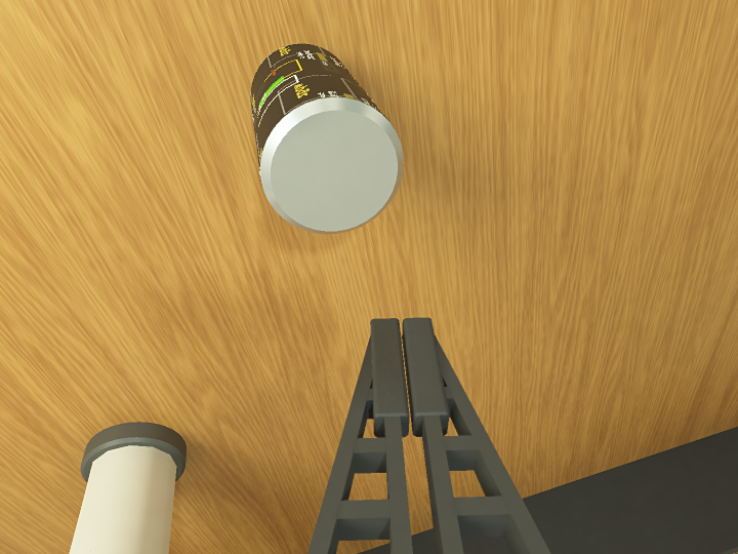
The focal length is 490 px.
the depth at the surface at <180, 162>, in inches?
Its depth is about 12.6 in.
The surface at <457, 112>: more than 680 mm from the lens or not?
no
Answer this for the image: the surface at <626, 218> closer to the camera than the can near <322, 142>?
no
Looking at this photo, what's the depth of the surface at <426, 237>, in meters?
The depth is 0.402 m.
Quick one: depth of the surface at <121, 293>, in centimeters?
I'd say 36.7 cm.
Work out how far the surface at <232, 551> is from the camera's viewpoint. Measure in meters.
It's roughly 0.616 m from the lens.
